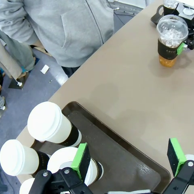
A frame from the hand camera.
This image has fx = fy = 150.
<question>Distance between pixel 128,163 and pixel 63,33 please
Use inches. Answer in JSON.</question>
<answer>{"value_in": 20.2}</answer>
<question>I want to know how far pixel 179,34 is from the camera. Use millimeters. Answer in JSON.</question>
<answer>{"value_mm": 333}</answer>
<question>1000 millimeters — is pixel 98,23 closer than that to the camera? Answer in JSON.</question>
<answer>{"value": true}</answer>
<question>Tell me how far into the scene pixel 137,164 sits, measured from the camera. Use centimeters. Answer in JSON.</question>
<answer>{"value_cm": 36.3}</answer>
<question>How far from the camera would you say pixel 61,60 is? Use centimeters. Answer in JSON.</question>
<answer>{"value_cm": 67.8}</answer>
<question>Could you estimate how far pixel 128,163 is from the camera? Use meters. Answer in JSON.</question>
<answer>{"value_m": 0.371}</answer>
